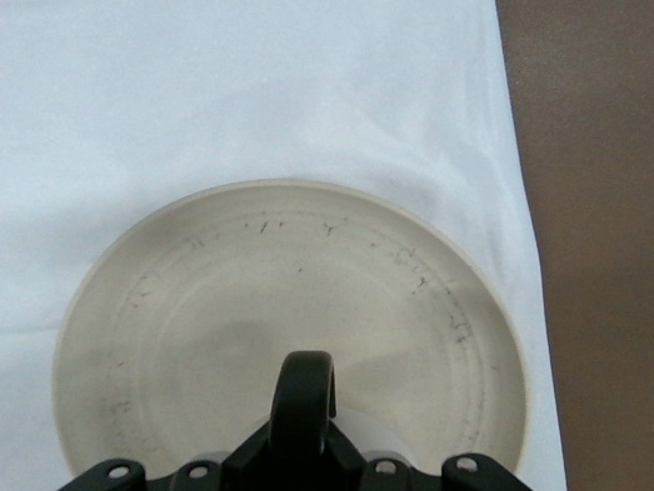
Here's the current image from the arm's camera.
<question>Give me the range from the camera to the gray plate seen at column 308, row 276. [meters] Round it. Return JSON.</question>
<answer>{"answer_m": 0.24}</answer>
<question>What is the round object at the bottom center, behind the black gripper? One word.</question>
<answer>Plate</answer>
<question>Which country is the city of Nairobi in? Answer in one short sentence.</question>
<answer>Nairobi is in Kenya.</answer>
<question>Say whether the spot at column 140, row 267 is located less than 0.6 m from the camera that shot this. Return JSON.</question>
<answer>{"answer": true}</answer>
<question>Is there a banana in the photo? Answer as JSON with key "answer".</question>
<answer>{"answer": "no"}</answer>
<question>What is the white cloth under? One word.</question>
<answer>Plate</answer>
